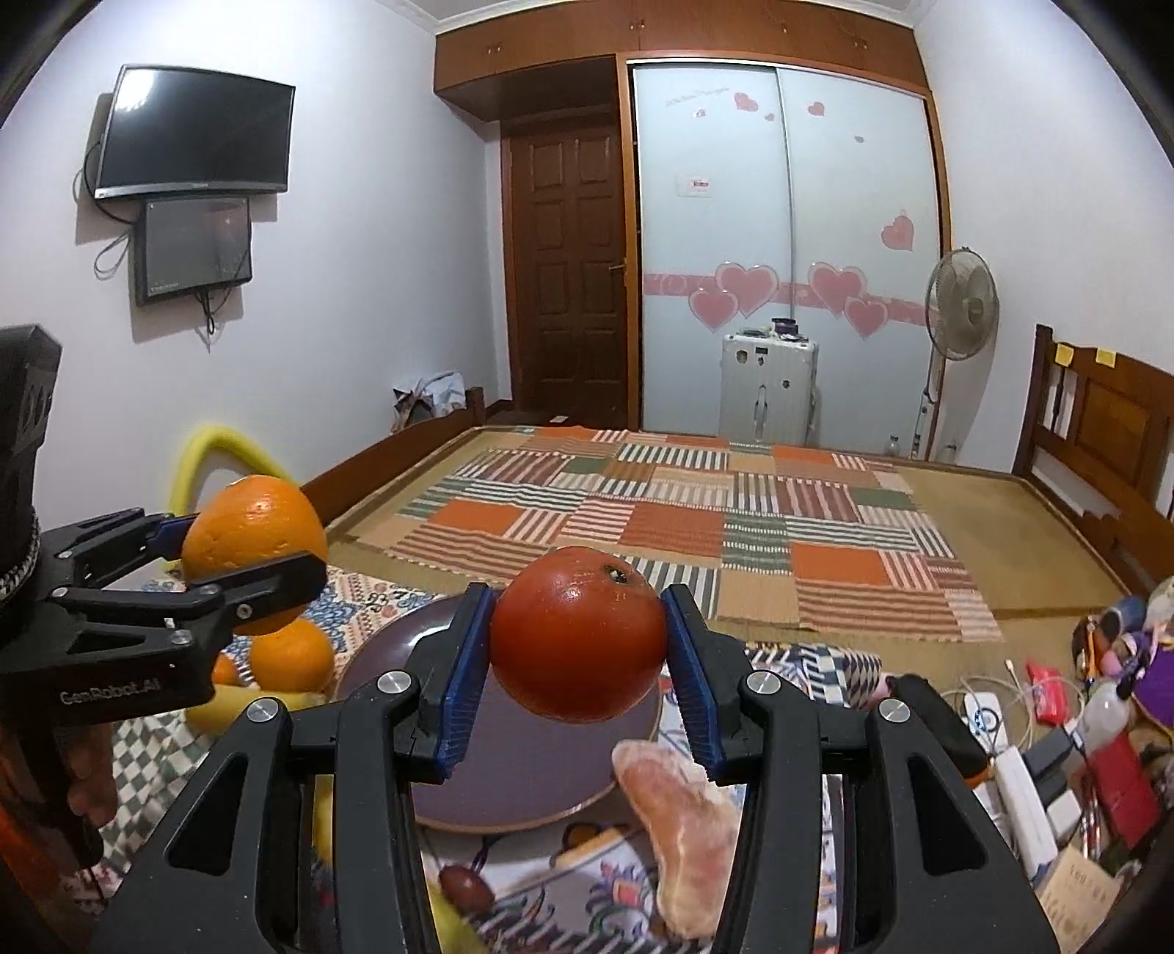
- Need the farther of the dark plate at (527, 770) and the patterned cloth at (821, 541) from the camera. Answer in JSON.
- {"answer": "patterned cloth"}
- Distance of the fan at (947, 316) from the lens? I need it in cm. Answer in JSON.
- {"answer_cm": 109.1}
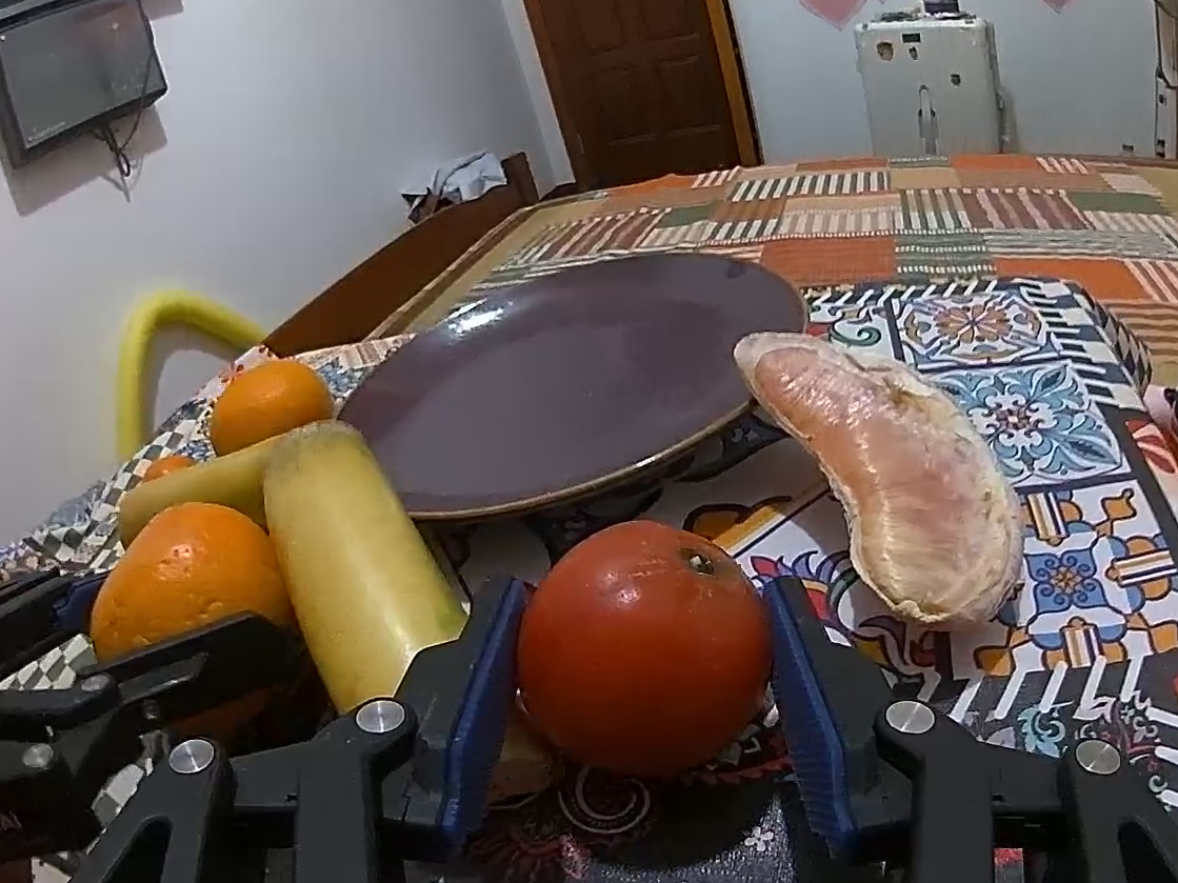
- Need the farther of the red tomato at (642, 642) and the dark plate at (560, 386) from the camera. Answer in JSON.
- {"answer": "dark plate"}
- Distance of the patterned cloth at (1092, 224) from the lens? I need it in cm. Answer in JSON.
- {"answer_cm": 71.9}
